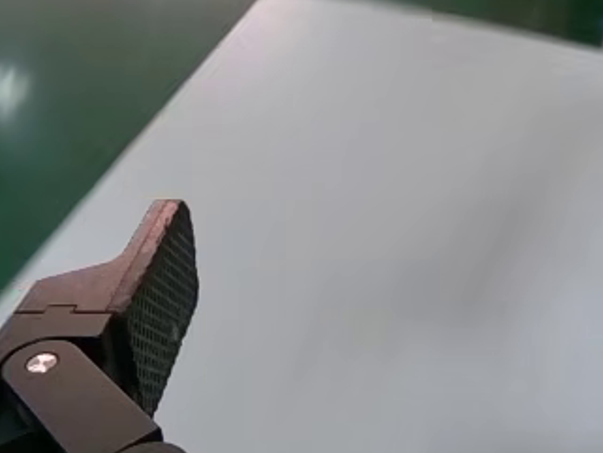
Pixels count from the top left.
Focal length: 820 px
What depth does the camera see the surface at (215, 200) at, in centimeters? Answer in a sentence. The surface at (215, 200) lies at roughly 70.2 centimetres from the camera.
which of the surface at (444, 123) and the surface at (401, 416) does the camera see from farther away
Answer in a sentence. Given the surface at (444, 123) and the surface at (401, 416), the farther one from the lens is the surface at (444, 123).
How far does the camera sit from the surface at (258, 294), in centimeters? Answer in a sentence. The camera is separated from the surface at (258, 294) by 63.5 centimetres.
camera to the surface at (387, 250) distance pls
(Unit: centimeters) Answer in a sentence. The camera sees the surface at (387, 250) at a depth of 68.0 centimetres.
